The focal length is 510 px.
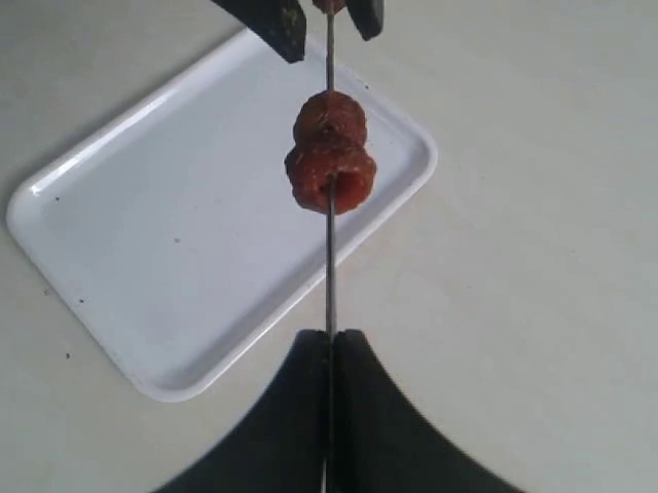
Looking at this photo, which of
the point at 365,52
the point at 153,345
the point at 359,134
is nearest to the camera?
the point at 359,134

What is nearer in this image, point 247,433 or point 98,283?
point 247,433

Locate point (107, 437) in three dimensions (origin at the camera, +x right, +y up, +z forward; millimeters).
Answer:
(-128, -122, 297)

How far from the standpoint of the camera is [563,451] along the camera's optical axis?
29.8cm

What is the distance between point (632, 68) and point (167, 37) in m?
0.379

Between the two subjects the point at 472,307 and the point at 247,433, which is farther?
the point at 472,307

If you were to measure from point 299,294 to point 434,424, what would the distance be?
0.112 m

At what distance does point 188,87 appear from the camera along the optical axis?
394mm

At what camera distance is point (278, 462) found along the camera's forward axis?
0.218ft

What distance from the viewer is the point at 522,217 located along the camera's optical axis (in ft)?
1.173

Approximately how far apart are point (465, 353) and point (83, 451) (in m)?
0.233

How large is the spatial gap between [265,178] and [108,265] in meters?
0.121

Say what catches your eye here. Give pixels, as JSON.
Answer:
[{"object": "thin grey metal skewer", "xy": [329, 257]}]

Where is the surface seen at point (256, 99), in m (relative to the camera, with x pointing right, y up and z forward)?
(-0.055, 0.099, 0.394)

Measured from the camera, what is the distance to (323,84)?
15.77 inches

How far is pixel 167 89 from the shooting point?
0.388 m

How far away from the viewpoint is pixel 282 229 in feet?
1.150

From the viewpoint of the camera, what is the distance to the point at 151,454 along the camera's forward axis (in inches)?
11.57
